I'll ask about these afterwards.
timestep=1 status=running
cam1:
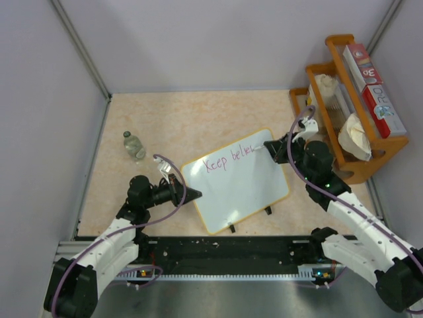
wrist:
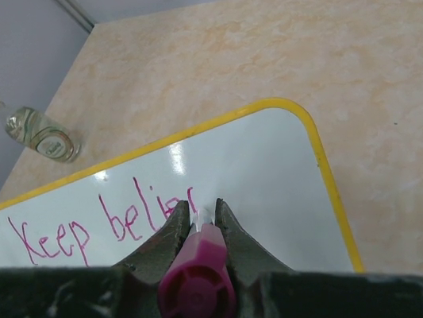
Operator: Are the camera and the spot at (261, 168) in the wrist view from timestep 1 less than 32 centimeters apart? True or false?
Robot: True.
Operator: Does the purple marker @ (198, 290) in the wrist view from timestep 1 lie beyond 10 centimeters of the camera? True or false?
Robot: False.
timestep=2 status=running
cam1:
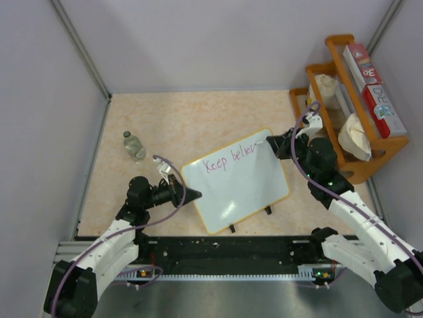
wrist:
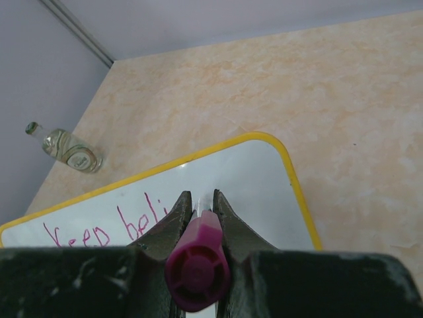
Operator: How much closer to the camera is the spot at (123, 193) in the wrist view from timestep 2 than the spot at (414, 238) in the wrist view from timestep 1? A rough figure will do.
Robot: 6 centimeters.
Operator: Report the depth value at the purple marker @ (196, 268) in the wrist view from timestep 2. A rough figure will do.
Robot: 7 centimeters.
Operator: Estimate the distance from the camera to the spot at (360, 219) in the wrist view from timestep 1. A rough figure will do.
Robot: 33 centimeters.
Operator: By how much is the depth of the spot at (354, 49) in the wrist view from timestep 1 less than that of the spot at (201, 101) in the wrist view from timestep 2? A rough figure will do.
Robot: 14 centimeters.
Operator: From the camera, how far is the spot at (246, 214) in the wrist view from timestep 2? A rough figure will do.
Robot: 21 centimeters.
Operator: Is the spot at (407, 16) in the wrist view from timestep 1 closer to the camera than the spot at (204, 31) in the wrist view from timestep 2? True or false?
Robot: True.
